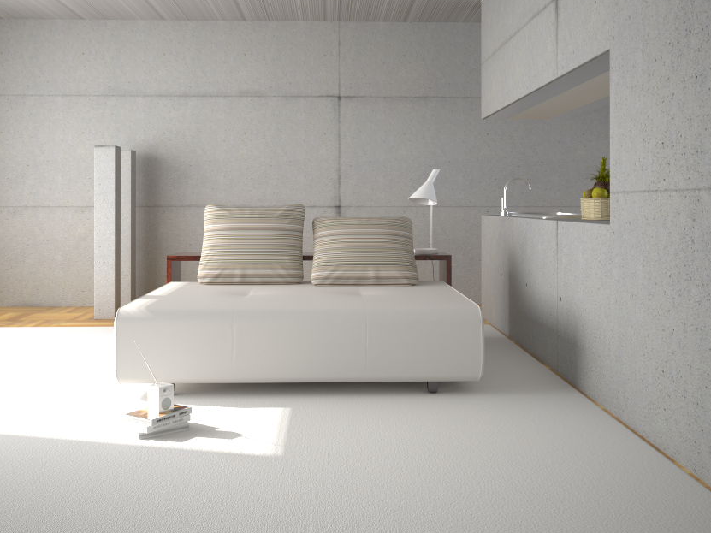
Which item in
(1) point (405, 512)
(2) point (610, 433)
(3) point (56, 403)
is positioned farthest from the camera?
(3) point (56, 403)

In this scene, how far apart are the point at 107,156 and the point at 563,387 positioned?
484cm

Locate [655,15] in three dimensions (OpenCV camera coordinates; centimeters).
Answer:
(139, -116, 342)

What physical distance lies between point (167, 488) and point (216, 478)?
21 centimetres

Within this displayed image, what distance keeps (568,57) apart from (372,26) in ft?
12.9

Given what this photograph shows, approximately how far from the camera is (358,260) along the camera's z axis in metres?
5.61

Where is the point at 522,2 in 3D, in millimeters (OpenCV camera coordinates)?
(1309, -2062, 5778)

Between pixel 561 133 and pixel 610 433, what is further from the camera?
pixel 561 133

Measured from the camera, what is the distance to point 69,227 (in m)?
8.27

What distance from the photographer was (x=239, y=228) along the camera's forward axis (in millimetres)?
5778

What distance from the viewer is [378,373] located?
446 cm

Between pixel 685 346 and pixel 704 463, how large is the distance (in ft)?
1.54

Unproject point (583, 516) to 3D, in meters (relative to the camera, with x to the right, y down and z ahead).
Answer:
(0.82, 0.90, 2.81)

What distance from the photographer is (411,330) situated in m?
4.45

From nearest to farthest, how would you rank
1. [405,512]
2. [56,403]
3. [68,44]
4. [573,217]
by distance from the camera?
[405,512] < [56,403] < [573,217] < [68,44]

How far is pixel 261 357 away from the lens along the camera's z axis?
14.5 ft

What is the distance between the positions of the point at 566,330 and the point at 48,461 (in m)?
3.11

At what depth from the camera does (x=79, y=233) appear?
326 inches

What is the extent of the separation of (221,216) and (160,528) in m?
3.42

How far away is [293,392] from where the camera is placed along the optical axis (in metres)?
4.60

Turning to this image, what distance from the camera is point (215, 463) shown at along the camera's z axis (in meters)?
3.37

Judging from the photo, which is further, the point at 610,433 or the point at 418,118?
the point at 418,118

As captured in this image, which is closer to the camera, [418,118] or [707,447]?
[707,447]
